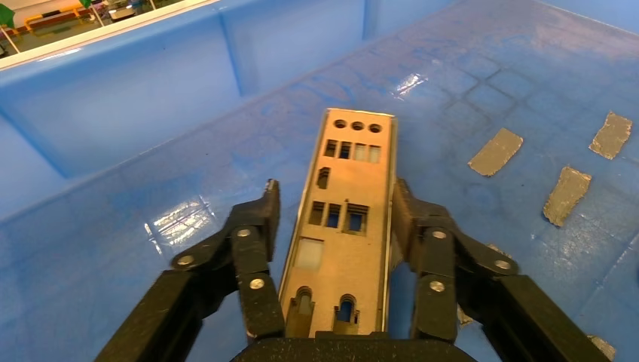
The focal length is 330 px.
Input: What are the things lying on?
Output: The floor of a plastic bin
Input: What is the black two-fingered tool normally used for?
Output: Gripping and picking up objects
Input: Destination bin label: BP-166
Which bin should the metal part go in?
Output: The metal part should go in bin BP-166.
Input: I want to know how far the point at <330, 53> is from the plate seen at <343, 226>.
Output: 184 millimetres
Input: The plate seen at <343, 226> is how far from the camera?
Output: 165 millimetres
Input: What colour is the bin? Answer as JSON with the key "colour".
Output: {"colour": "blue"}
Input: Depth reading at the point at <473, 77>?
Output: 278 millimetres
